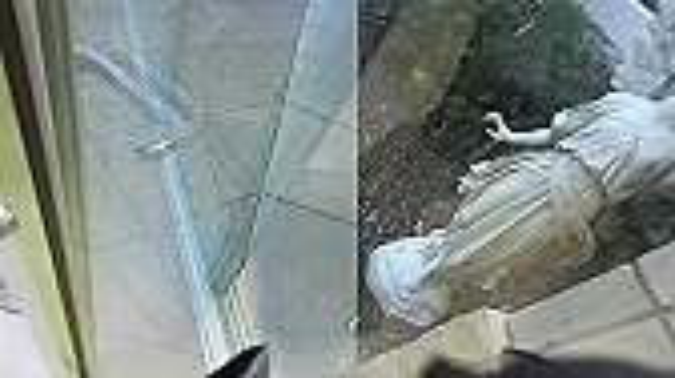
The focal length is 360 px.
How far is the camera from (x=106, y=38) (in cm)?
35.7

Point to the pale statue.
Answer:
(532, 203)
